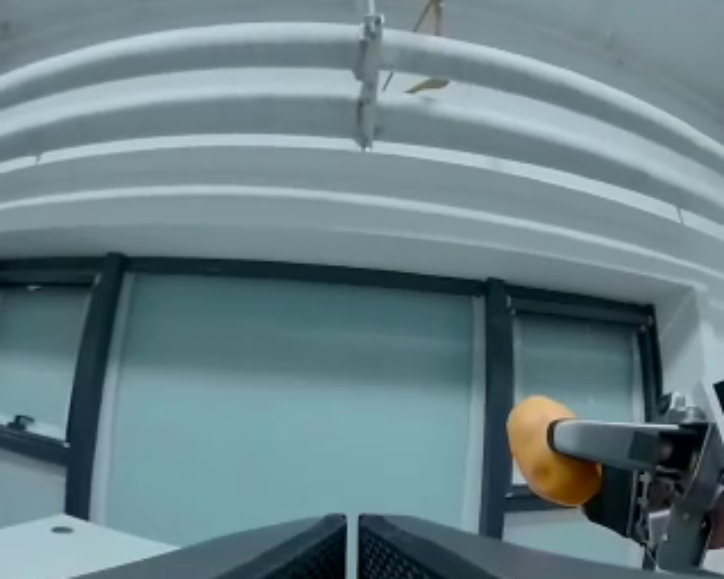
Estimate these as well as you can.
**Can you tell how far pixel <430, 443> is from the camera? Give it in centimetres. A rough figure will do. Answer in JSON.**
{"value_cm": 127}

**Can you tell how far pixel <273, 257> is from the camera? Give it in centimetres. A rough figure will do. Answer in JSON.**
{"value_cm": 141}

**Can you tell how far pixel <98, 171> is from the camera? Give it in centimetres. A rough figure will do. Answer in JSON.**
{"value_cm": 119}

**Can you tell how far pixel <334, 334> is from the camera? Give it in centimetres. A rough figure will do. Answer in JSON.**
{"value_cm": 140}

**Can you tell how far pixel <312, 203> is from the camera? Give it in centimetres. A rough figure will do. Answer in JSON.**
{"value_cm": 123}

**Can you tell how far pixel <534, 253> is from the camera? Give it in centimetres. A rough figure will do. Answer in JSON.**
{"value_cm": 123}

